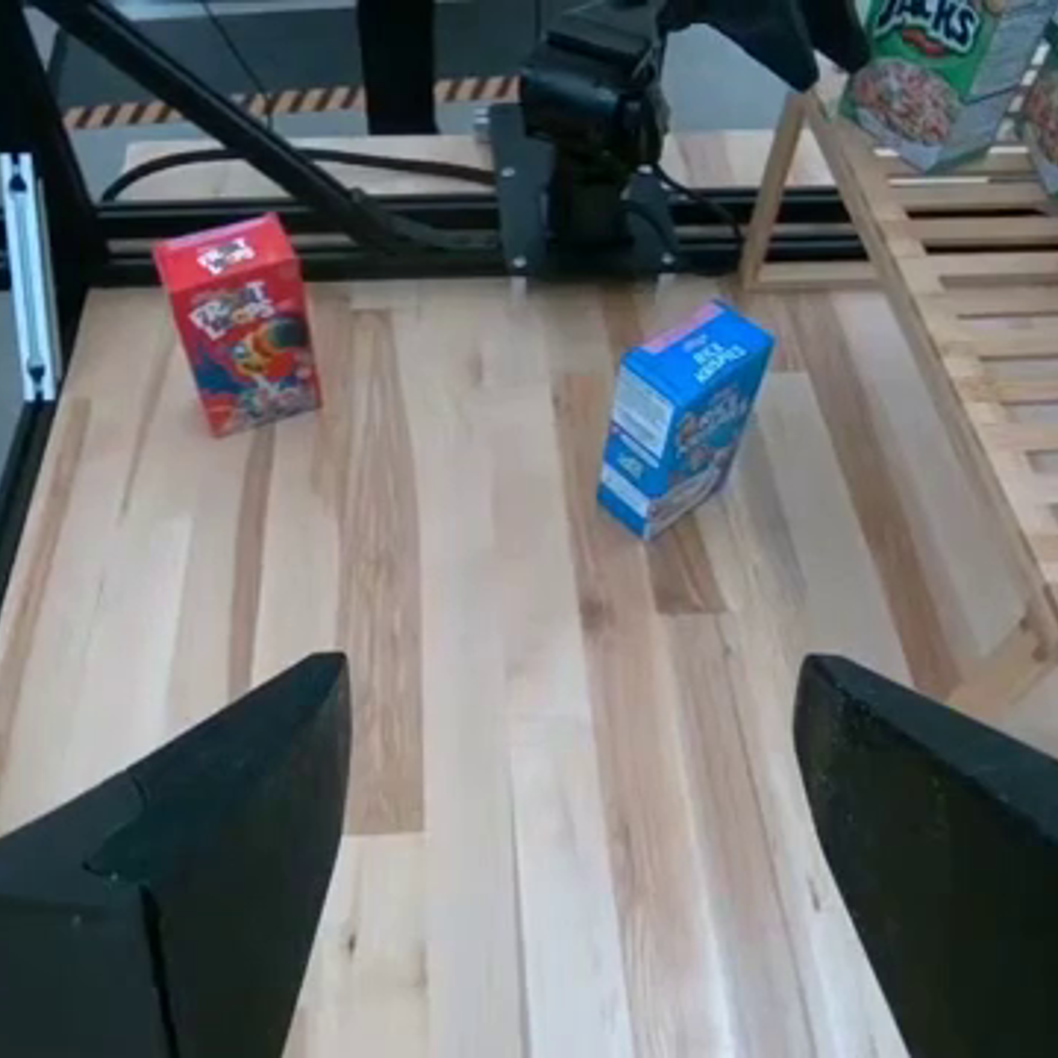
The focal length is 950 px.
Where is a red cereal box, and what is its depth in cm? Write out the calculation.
Pixel: (227, 265)
Endpoints: (183, 342), (304, 304)
Size in the image = sqrt((304 - 183)^2 + (342 - 304)^2) = 127 px
Real size ≈ 7.2 cm
Distance = focal length * real size / size in the image = 950 * 7.2 / 127 = 53.9 cm
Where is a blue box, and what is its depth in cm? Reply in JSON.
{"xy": [692, 371], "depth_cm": 47.9}
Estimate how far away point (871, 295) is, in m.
0.71
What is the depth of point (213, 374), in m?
0.57
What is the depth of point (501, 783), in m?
0.48
